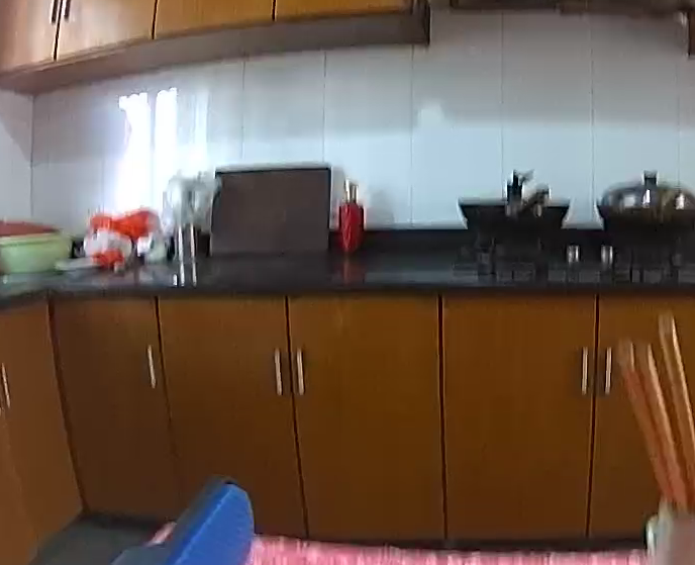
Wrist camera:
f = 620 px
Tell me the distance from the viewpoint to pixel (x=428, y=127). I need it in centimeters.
200.6 centimeters
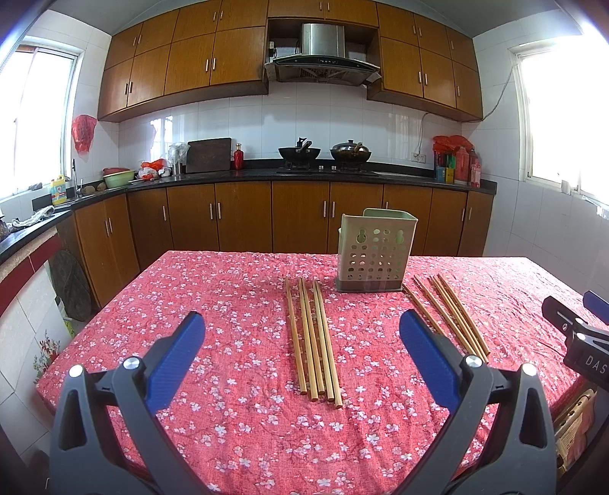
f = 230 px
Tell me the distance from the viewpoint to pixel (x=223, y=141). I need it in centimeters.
180.1 centimeters
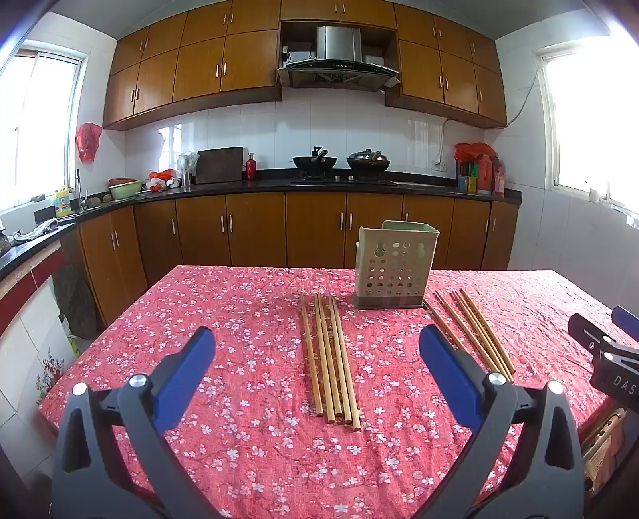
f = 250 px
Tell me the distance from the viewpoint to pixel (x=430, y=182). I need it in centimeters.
202.8 centimeters
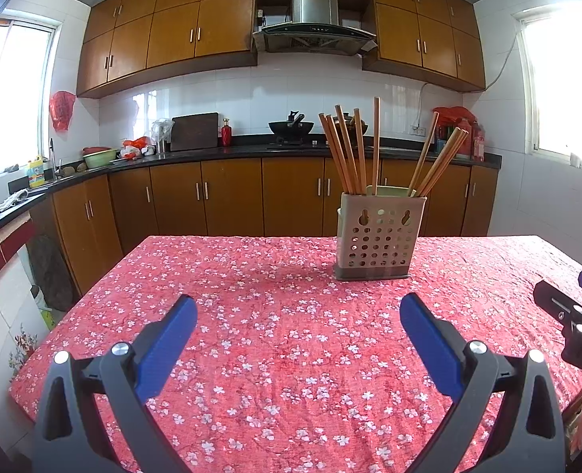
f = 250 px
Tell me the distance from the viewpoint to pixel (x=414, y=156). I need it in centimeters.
144.0 centimeters
